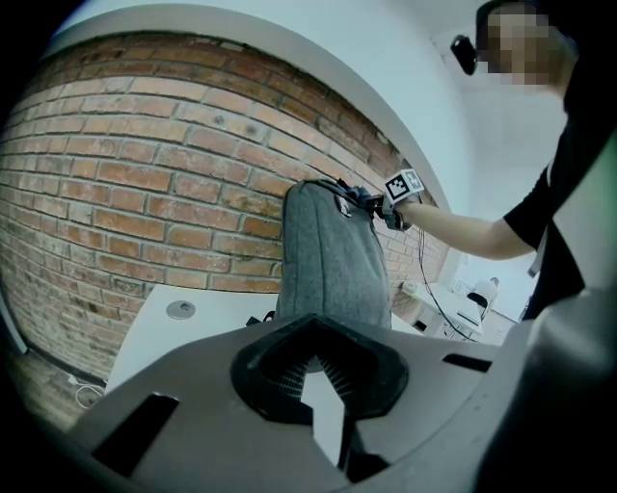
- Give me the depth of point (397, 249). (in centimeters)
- 75.4 centimeters
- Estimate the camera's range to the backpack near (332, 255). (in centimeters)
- 24.5 centimeters
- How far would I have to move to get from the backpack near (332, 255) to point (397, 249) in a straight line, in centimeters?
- 68.6 centimeters
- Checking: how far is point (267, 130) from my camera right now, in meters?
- 0.307 meters
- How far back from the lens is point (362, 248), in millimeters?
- 304 millimeters
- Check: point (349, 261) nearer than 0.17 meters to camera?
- no
